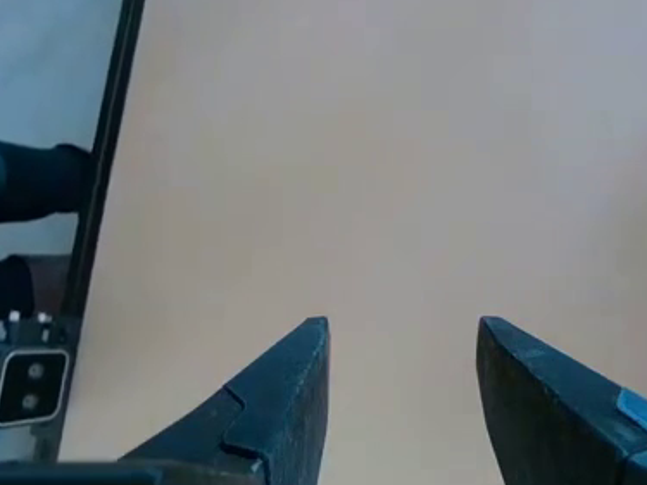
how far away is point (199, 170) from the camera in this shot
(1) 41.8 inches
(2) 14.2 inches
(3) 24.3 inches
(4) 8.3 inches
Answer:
2
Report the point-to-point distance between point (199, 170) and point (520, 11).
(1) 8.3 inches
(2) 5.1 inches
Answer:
1
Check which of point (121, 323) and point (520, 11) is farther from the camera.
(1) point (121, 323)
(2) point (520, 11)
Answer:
1
